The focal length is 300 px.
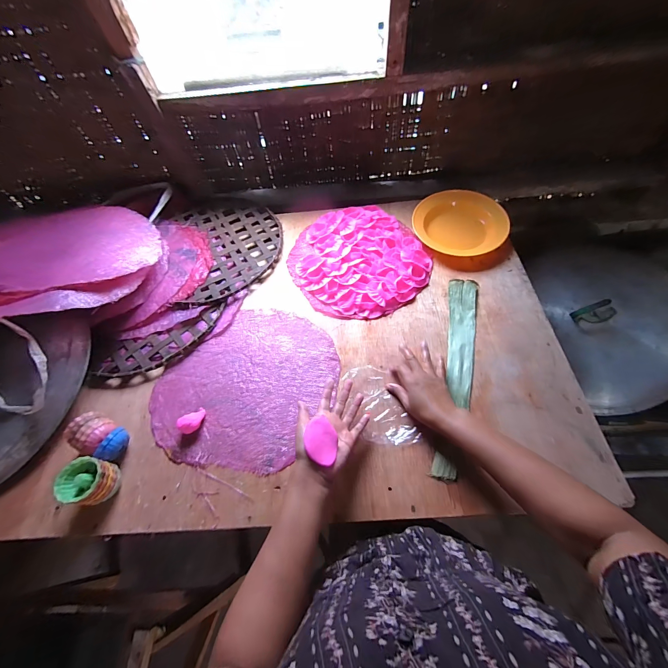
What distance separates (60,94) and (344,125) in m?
0.700

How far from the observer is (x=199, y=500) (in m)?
0.488

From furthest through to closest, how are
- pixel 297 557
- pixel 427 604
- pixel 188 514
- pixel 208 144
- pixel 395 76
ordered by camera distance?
1. pixel 208 144
2. pixel 395 76
3. pixel 188 514
4. pixel 297 557
5. pixel 427 604

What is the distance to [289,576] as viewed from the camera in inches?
14.15

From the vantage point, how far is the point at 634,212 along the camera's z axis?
0.953m

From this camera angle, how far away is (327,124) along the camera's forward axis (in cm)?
81.0

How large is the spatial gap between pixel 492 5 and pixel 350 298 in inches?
26.06

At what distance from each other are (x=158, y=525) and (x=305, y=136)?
3.118ft

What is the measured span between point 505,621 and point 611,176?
4.088 ft

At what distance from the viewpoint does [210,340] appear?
2.122 ft

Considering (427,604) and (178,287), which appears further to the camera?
(178,287)

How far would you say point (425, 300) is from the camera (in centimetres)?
67.7

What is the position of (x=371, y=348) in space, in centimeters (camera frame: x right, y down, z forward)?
(7.8, 2.9, 62.3)

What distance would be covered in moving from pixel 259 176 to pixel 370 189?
347 mm

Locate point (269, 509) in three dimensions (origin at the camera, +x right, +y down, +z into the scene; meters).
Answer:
(-0.104, 0.281, 0.481)

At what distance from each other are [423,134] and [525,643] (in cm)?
98.6

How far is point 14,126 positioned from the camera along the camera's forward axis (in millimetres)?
810

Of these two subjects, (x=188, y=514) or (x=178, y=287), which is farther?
(x=178, y=287)

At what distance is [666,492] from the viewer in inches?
48.39

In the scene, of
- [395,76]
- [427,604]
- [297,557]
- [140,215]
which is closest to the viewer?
[427,604]

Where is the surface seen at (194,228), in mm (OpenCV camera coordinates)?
(-379, -286, 814)

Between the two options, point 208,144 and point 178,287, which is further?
point 208,144

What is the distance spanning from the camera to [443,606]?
0.896 feet
